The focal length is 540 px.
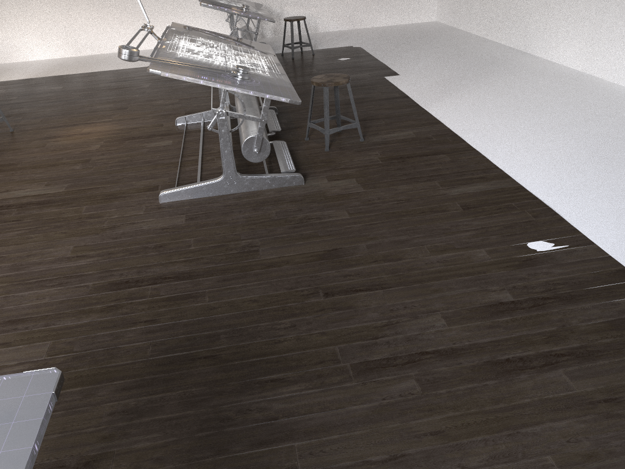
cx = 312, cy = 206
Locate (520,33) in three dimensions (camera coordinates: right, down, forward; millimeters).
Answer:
(2702, -2240, 7027)

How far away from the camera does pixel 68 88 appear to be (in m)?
6.86

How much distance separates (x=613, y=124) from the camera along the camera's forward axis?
171 inches

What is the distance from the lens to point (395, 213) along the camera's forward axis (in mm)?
3246

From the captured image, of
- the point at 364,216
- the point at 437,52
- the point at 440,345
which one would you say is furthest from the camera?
the point at 437,52

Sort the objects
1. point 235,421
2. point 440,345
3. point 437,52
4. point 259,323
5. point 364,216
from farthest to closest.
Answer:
point 437,52
point 364,216
point 259,323
point 440,345
point 235,421

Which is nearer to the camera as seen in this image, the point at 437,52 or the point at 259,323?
the point at 259,323

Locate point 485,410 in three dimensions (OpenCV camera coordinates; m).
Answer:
(0.60, 0.71, 1.89)

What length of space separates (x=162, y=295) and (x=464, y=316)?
143 cm

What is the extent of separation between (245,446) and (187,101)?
470 centimetres

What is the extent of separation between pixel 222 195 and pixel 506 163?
1992mm

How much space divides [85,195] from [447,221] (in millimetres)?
2474

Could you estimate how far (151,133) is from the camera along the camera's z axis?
4.97m

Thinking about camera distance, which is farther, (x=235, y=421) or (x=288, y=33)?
(x=288, y=33)

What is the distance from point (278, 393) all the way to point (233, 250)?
43.9 inches

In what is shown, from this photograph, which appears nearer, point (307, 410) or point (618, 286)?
point (307, 410)

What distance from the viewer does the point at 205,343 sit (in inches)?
90.7

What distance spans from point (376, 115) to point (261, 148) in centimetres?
169

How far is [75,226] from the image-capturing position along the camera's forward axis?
3.38 meters

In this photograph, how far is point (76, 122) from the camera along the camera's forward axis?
18.0 ft

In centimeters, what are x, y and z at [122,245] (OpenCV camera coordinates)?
(-110, 23, 312)

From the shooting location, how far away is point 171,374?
2.15 metres

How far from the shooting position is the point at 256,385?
2.07 meters
